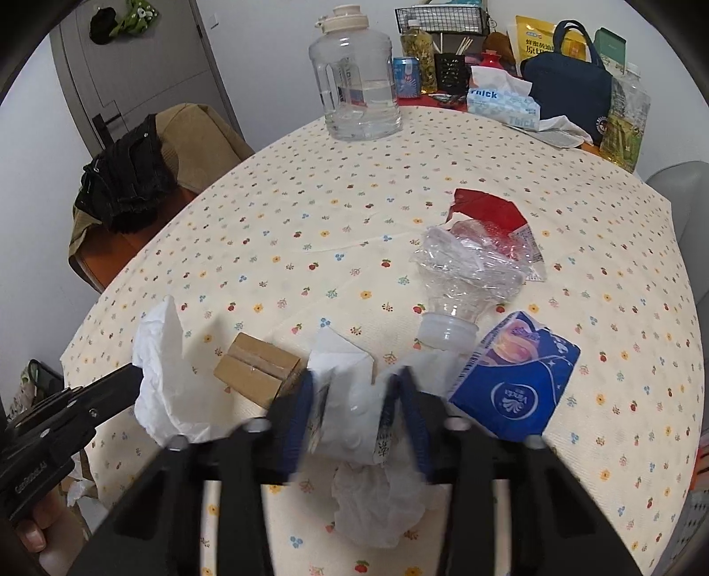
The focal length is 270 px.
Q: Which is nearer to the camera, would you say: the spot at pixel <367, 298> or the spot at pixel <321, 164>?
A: The spot at pixel <367, 298>
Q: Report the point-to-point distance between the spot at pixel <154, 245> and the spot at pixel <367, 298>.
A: 0.30 metres
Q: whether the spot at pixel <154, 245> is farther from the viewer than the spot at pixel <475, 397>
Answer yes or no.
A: Yes
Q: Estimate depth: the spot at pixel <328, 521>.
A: 0.11 metres
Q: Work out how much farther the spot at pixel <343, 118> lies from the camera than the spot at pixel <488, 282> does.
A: 0.19 metres
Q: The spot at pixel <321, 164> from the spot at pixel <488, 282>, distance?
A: 0.28 metres
